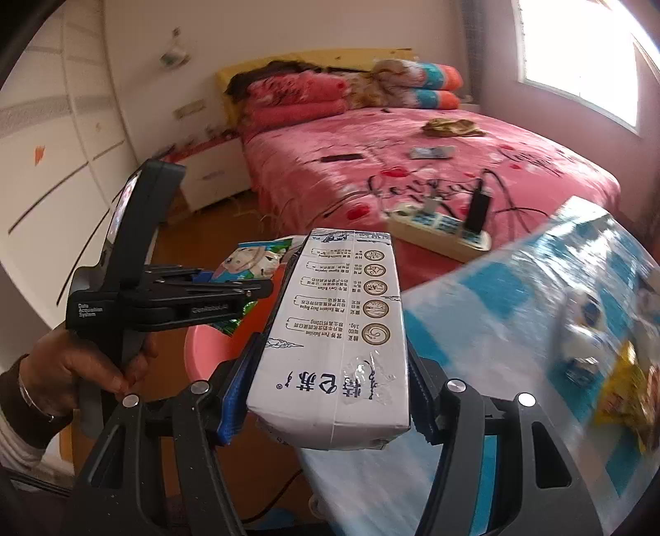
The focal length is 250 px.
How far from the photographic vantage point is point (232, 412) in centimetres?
7.0

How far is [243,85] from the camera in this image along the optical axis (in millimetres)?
1178

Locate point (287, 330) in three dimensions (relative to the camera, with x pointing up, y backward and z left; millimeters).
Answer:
(-22, -96, 17)

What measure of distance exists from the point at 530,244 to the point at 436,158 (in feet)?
1.975

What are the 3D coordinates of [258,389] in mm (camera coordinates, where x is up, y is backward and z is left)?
(-39, -75, 25)

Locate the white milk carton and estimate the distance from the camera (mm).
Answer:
(342,330), 97 mm

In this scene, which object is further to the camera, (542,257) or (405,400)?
(542,257)

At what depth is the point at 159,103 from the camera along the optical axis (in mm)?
1281

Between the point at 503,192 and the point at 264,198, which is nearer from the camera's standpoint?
the point at 503,192

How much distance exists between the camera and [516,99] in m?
1.642

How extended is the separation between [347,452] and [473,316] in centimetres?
13.2

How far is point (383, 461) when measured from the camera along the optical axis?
0.366ft

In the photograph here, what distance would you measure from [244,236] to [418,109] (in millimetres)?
1483

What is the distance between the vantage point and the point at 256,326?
1.192 ft

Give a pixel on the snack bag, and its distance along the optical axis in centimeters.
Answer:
(252, 260), 22.8 centimeters

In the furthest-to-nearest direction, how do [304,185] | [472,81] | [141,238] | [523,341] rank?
[472,81], [304,185], [523,341], [141,238]

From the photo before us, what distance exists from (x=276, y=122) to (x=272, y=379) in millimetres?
1592

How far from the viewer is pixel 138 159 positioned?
1455 millimetres

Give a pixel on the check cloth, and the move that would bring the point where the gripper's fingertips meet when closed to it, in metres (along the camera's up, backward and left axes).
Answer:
(487, 313), offset (0.004, -0.040, -0.119)

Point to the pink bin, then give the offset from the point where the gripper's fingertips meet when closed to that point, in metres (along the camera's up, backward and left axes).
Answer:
[206,346], offset (-0.058, -0.155, 0.160)

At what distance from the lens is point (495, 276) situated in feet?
0.632
